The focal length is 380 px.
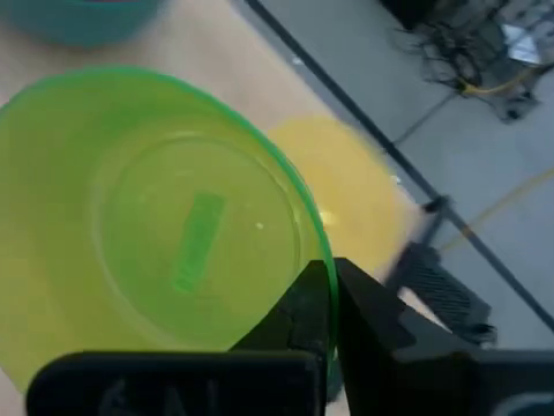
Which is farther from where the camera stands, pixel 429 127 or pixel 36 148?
pixel 429 127

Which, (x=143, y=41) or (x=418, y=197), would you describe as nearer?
(x=143, y=41)

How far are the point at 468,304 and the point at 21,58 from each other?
3.204 feet

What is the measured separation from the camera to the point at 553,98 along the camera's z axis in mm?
2632

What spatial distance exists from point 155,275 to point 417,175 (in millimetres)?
1817

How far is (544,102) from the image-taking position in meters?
2.569

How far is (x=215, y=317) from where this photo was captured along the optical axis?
0.144 metres

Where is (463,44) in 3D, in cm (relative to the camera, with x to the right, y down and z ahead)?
(116.1, -101.6, 227.9)

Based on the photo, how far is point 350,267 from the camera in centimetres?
9.7

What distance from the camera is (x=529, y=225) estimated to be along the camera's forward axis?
6.685 feet

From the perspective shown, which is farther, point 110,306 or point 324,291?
point 110,306

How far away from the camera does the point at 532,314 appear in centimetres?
180.2

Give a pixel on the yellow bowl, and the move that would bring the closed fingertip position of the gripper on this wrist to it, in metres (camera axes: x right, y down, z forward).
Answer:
(346, 184), offset (0.041, -0.038, 0.183)

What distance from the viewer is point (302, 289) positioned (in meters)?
0.083

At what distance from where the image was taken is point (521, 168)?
219.1cm

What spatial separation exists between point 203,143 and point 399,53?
223.1 cm

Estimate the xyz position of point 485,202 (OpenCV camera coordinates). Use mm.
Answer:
(1109, -27, 1943)

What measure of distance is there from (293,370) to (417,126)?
207.4 cm
